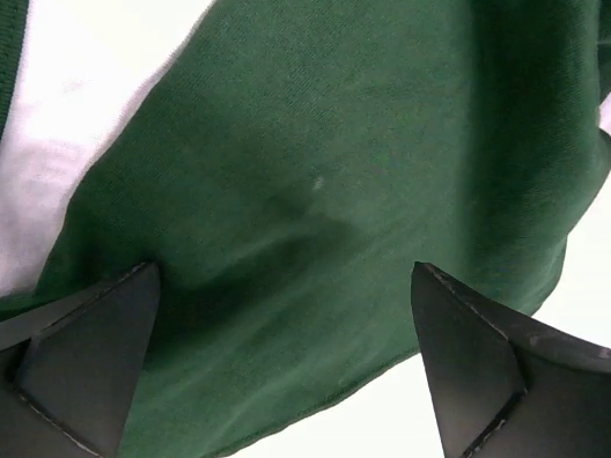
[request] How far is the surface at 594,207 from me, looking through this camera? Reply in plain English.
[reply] The surface at 594,207 has a depth from the camera of 24.0 cm.
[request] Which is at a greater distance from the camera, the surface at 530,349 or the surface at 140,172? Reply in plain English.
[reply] Of the surface at 530,349 and the surface at 140,172, the more distant from the viewpoint is the surface at 140,172.
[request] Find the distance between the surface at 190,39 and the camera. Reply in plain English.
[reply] The camera sees the surface at 190,39 at a depth of 11.4 cm.
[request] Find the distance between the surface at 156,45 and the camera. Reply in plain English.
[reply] The estimated depth of the surface at 156,45 from the camera is 11.2 cm.
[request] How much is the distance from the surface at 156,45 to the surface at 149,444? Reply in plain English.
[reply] Straight-line distance, the surface at 156,45 to the surface at 149,444: 15.1 cm.
